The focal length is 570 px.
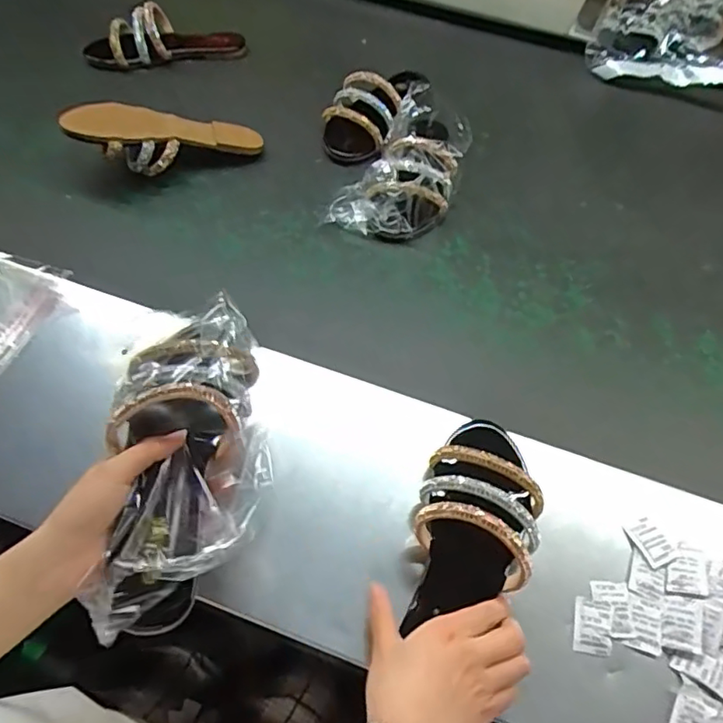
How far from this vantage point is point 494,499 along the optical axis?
453mm

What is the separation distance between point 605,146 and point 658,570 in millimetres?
605

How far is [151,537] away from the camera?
1.153 ft

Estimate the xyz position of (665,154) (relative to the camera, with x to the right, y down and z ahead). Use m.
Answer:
(0.439, -0.300, 0.822)

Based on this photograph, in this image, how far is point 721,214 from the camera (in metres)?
0.769

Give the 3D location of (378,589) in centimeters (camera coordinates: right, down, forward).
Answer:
(1.3, 18.3, 45.6)

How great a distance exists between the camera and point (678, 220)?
0.762 m

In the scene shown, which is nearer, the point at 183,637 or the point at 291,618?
the point at 291,618

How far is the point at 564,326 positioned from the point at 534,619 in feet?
1.098

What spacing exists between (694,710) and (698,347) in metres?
0.390

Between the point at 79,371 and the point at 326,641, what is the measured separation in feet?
1.141

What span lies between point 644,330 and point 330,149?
18.88 inches

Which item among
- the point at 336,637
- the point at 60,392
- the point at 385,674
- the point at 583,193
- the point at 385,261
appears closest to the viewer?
the point at 385,674

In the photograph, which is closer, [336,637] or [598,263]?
[336,637]

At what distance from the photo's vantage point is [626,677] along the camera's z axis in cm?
44.1

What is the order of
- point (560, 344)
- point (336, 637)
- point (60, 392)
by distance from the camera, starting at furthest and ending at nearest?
point (560, 344)
point (60, 392)
point (336, 637)

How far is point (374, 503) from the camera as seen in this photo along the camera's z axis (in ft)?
1.697

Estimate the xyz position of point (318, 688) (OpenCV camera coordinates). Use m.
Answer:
(-0.042, 0.321, 0.558)

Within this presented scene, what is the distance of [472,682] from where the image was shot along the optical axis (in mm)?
391

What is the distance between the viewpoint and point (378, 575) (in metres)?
0.476

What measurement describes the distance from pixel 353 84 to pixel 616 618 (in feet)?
2.447

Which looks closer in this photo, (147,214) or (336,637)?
(336,637)

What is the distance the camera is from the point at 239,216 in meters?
0.741
